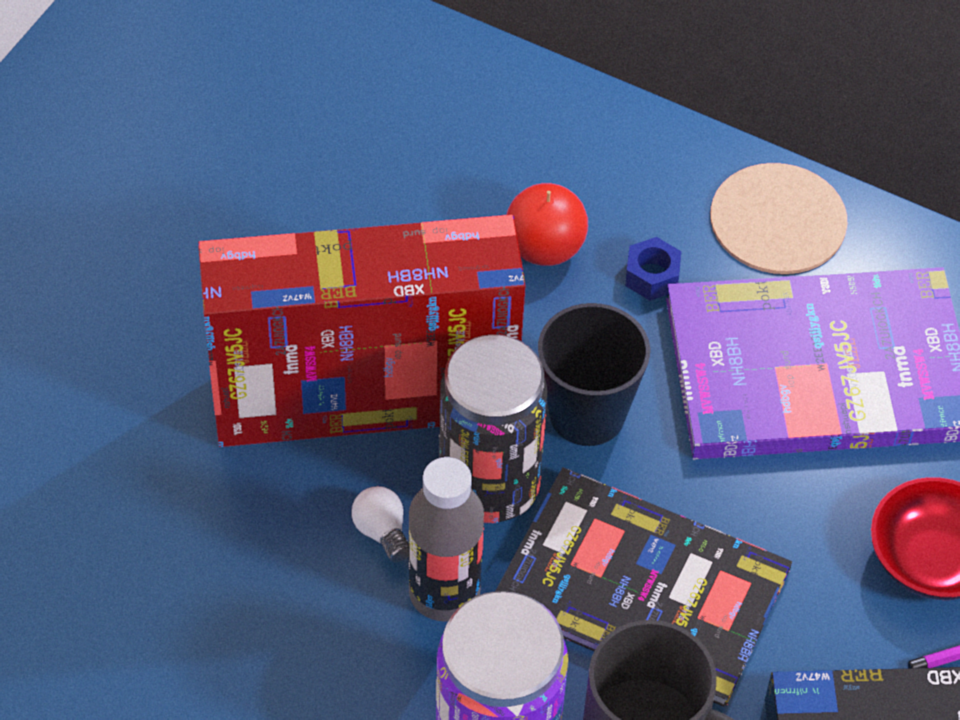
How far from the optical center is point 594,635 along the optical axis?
1.679 meters

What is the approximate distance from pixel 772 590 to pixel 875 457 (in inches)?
5.57

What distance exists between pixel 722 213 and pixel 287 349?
0.390 metres

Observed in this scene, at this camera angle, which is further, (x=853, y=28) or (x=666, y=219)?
(x=853, y=28)

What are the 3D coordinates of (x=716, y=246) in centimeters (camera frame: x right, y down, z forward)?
(17.6, -8.5, 188.2)

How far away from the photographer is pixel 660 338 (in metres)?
1.833

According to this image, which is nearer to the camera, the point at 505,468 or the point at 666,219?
the point at 505,468

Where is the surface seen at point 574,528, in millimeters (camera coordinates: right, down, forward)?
(65, 115, 1726)

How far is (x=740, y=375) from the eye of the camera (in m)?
1.793

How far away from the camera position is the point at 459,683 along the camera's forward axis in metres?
1.535

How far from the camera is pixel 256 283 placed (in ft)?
5.426

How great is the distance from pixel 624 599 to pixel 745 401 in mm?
181

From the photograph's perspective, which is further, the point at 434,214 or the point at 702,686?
the point at 434,214

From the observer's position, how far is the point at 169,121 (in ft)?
6.363

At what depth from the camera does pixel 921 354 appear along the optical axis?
1807 millimetres

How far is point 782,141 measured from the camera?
226.7cm

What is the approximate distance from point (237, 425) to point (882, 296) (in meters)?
0.478
